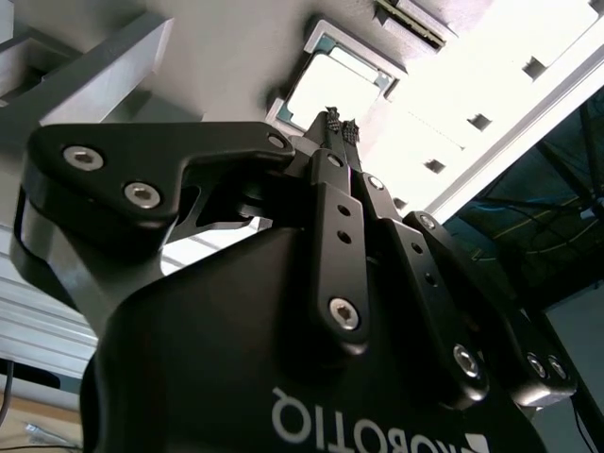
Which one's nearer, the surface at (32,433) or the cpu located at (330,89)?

cpu located at (330,89)

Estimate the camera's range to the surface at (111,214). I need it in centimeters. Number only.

7.2

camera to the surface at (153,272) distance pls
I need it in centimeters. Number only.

7.8

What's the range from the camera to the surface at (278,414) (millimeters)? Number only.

60

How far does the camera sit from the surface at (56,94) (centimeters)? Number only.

11.9

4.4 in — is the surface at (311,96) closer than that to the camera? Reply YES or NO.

NO

